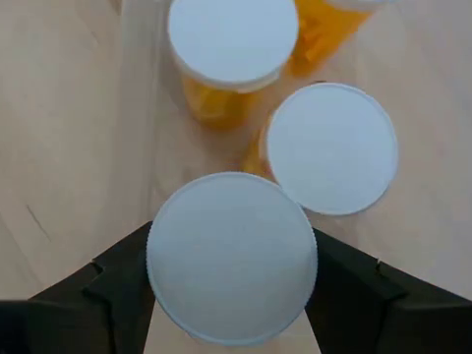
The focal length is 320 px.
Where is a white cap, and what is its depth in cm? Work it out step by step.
Pixel: (232, 246)
Endpoints: (147, 258), (316, 258)
Size in the image = 316 - 147 = 169 px
True size ≈ 4.3 cm
Distance from the camera = focal length * true size / size in the image = 320 * 4.3 / 169 = 8.1 cm
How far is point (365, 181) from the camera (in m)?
0.106
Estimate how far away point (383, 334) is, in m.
0.061
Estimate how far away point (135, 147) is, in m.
0.177
